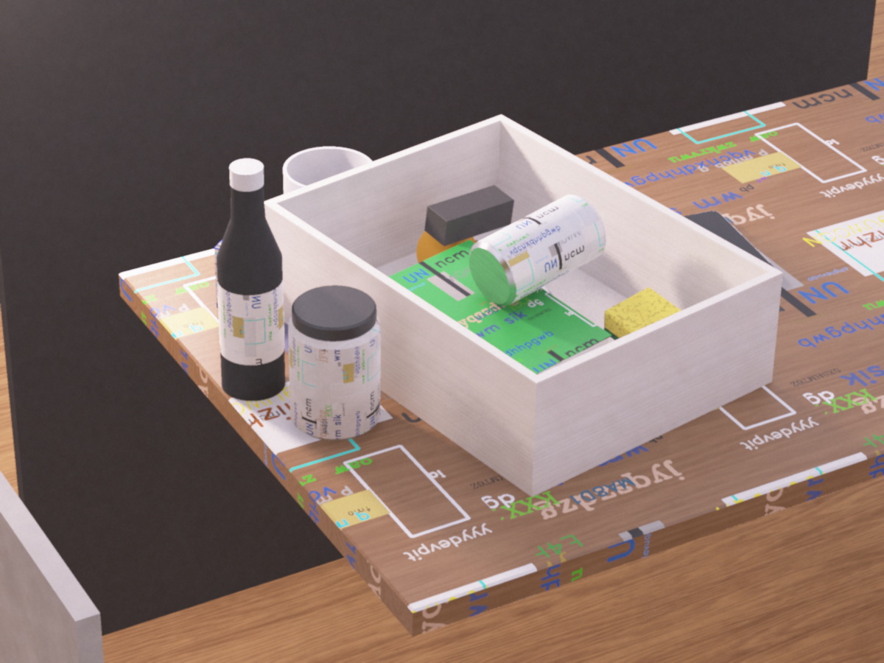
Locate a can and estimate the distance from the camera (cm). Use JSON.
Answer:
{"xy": [537, 250], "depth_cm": 232.2}

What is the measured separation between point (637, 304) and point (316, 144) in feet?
2.44

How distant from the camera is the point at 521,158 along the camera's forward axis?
99.74 inches

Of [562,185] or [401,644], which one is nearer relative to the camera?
[562,185]

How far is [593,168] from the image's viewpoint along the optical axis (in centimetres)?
245.6

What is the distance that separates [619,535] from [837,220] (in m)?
0.61

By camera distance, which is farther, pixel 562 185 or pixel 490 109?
pixel 490 109

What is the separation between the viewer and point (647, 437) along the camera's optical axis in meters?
2.27

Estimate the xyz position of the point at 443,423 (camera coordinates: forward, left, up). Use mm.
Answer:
(2267, -1, -84)

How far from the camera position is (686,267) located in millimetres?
2383

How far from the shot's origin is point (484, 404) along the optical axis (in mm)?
2203

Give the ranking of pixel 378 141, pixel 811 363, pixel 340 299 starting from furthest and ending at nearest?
pixel 378 141 > pixel 811 363 > pixel 340 299

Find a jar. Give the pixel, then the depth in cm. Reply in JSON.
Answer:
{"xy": [334, 362], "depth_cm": 221.1}

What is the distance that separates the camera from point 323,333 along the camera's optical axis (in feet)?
7.22

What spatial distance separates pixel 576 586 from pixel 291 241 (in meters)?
1.06

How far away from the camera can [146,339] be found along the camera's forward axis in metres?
3.00

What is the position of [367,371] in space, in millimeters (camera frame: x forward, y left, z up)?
(2233, 66, -36)

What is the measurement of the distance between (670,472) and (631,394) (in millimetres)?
79

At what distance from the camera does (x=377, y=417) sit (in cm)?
227.6
